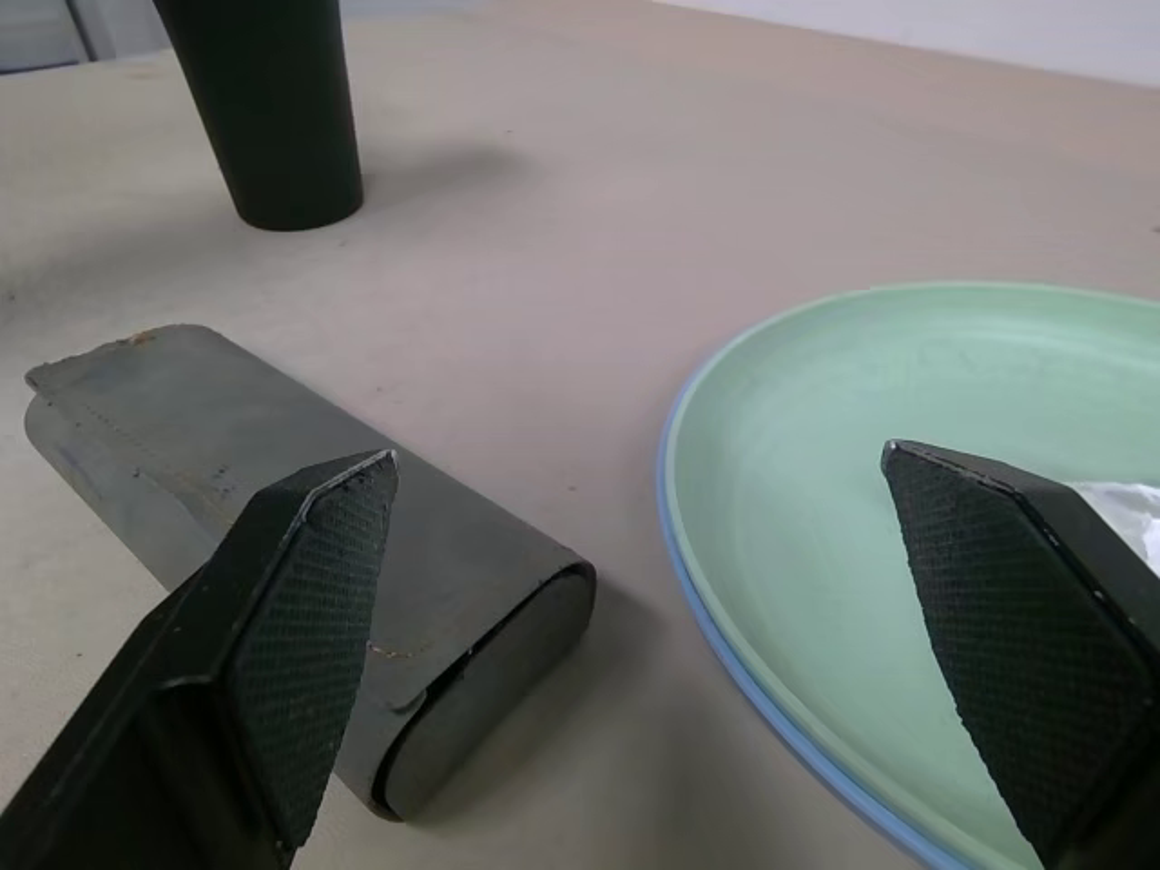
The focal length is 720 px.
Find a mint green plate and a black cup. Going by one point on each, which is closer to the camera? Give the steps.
Mint green plate: pixel (1037, 379), depth ≈ 22.0 cm
Black cup: pixel (276, 37), depth ≈ 28.8 cm
Compare the depths: 22.0 < 28.8
Closer: mint green plate
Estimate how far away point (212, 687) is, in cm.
5.6
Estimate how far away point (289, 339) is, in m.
0.266
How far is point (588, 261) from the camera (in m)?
0.307
